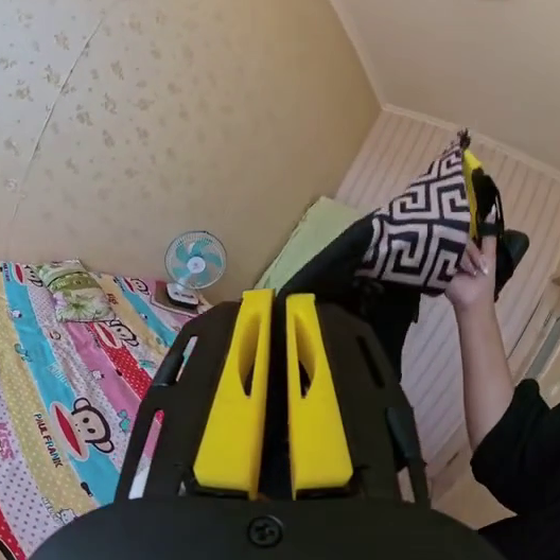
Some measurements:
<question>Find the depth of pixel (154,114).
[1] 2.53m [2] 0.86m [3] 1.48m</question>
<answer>3</answer>
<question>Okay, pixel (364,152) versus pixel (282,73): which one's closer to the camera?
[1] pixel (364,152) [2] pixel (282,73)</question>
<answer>2</answer>
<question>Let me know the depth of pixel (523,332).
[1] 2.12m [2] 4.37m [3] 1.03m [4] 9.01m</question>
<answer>1</answer>
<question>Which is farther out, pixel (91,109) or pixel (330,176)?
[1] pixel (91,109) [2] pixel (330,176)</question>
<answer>2</answer>
